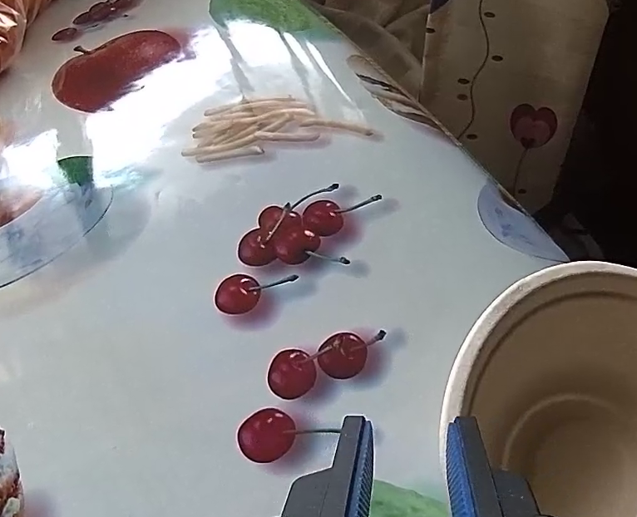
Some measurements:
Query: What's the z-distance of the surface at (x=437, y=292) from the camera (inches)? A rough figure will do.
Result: It's roughly 8 inches from the lens.
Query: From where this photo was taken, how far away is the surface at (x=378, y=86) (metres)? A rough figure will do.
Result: Maybe 0.28 metres.
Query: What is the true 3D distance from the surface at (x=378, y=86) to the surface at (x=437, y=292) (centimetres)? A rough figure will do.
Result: Straight line: 14 centimetres.
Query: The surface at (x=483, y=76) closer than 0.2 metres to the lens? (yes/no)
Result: No.
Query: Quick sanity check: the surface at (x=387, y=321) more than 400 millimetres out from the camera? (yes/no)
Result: No.
